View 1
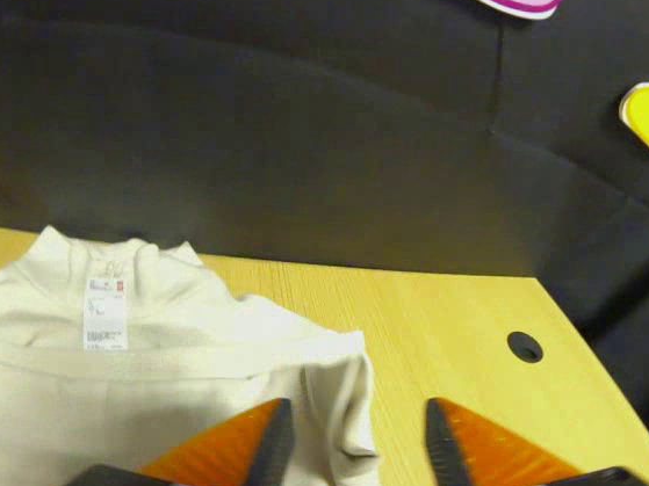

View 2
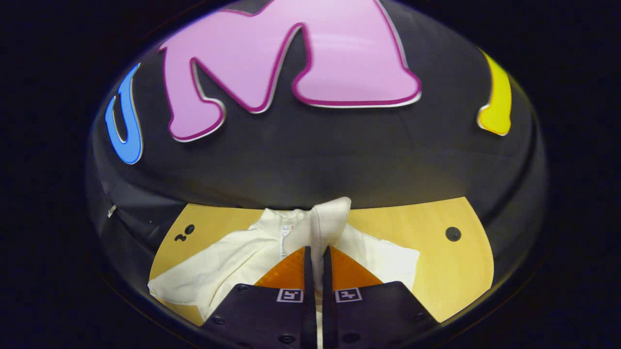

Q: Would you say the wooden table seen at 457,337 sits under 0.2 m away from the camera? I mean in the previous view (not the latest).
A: No.
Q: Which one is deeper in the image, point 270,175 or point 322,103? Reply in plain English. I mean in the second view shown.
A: Point 270,175 is deeper.
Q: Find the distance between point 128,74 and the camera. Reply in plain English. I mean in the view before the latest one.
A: Point 128,74 sits about 0.17 m away.
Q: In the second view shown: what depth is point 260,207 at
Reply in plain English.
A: Looks like 0.45 m.
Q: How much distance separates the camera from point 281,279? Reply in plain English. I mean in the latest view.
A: Somewhere near 0.08 m.
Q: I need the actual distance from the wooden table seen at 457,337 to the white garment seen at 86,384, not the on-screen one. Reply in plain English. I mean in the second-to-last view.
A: Just about 0.35 m.
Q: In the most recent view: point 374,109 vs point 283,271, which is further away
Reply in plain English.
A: Looks like point 374,109.
